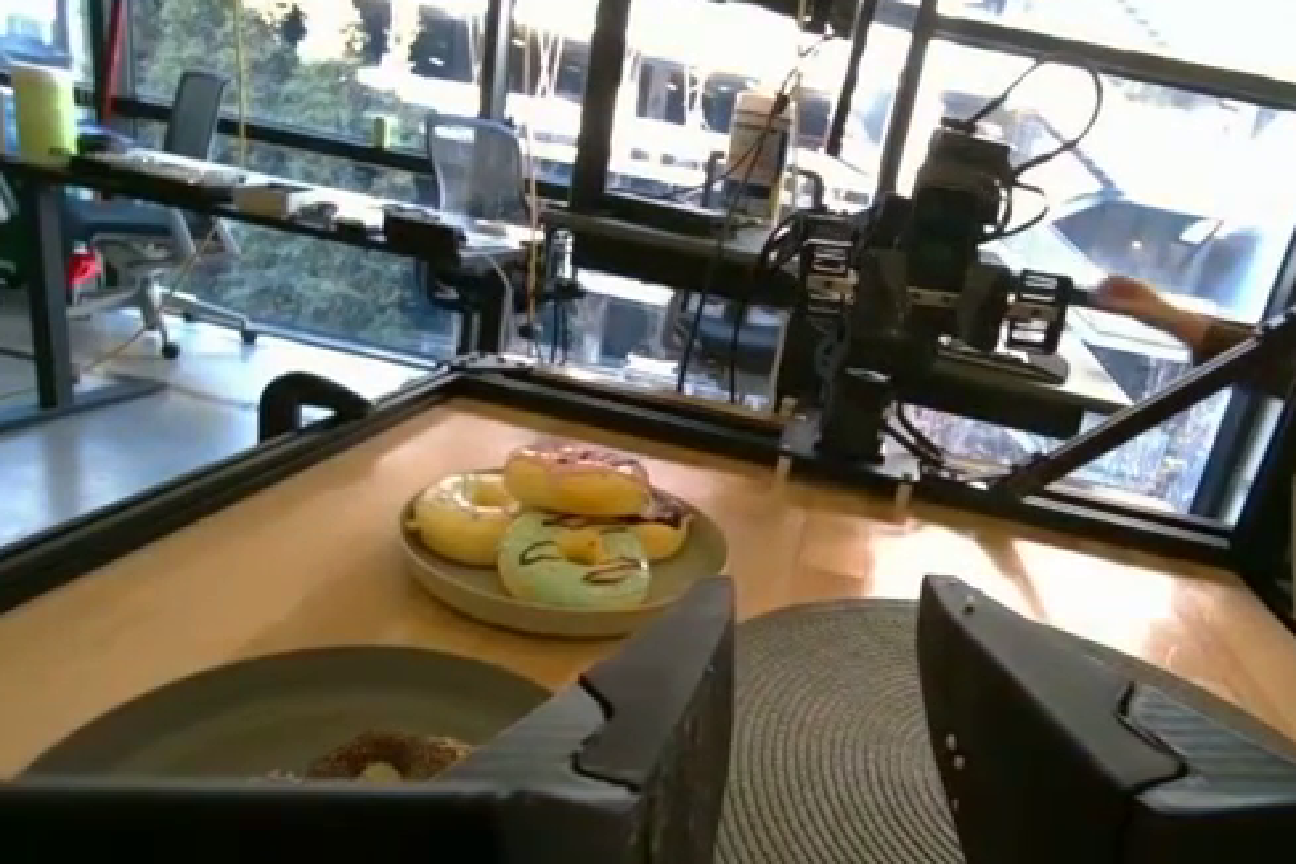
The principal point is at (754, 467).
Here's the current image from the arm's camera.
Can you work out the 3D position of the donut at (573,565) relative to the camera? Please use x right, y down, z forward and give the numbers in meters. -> -0.095, 0.051, 0.447
